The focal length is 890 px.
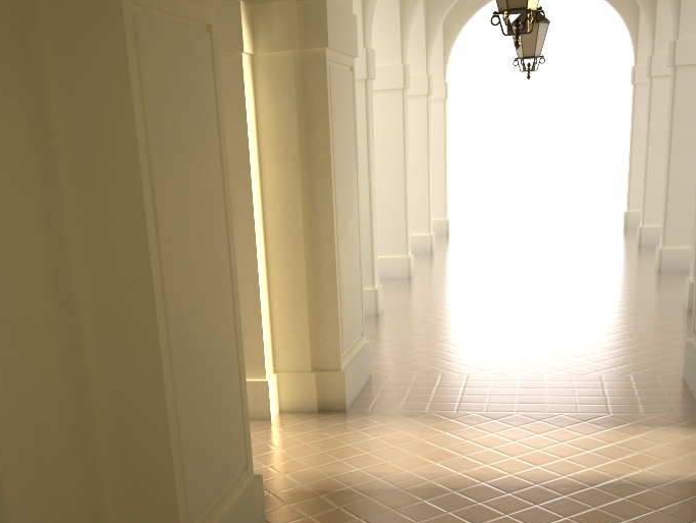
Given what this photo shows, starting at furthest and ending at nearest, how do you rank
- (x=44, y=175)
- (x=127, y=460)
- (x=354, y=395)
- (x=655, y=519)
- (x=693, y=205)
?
(x=693, y=205)
(x=354, y=395)
(x=655, y=519)
(x=127, y=460)
(x=44, y=175)

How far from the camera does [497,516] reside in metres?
6.51

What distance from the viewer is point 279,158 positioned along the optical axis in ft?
29.9

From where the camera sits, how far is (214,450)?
18.4 ft

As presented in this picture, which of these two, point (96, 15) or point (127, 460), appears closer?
point (96, 15)

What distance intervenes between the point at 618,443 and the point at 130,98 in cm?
540

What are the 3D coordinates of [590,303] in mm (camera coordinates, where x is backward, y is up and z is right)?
(-14642, -691, 3854)

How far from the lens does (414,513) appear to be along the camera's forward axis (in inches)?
261

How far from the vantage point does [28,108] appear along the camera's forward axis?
4.54 meters

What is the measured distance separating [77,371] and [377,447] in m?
3.94

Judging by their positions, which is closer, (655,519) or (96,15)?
(96,15)

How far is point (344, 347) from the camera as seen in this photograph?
9.60 m

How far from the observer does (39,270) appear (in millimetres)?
4528

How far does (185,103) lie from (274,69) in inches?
146

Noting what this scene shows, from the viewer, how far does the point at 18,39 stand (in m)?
4.51

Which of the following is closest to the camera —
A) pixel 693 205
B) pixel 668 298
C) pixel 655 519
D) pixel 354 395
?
pixel 655 519

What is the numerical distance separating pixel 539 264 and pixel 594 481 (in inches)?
484

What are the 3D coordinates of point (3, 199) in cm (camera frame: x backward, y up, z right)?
(-427, 30, -163)

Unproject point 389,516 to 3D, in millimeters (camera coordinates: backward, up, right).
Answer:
(-6580, -1910, 327)

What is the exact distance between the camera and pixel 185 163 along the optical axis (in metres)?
5.36

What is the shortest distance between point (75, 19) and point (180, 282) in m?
1.46

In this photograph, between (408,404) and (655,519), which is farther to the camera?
(408,404)

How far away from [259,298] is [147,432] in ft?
13.6
